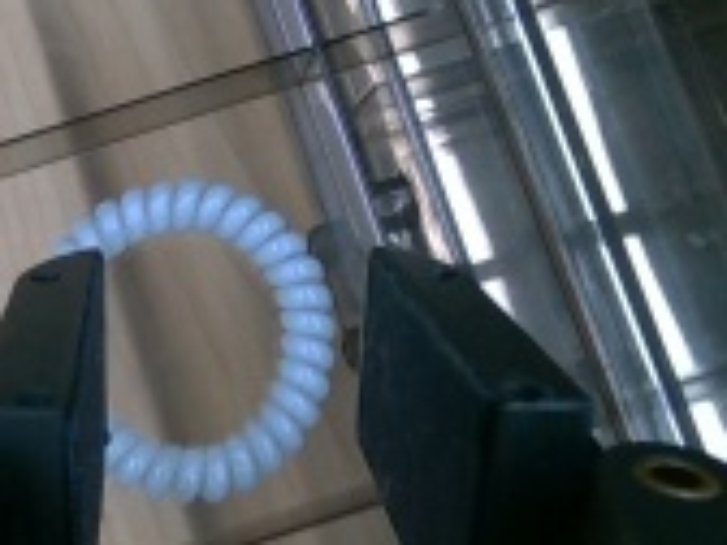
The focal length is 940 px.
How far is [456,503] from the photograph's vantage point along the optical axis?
0.269 feet

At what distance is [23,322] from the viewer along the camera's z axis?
0.084 m

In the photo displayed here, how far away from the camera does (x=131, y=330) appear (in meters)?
0.225

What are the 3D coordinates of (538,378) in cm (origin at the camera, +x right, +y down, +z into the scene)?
(1.3, 0.8, 8.0)

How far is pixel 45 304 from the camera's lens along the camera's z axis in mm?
88

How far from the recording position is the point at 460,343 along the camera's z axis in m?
0.085

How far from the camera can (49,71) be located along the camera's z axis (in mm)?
229

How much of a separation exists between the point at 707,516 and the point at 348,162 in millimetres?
178

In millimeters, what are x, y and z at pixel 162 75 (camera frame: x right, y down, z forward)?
(-51, -51, 236)

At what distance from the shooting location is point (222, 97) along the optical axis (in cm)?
23.9

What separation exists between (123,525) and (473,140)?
0.129 metres

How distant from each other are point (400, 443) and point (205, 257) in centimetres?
14.5

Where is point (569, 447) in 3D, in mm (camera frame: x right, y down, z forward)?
(15, 13, 78)

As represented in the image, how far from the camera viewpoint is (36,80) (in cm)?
22.8

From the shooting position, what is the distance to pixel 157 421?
0.733 ft
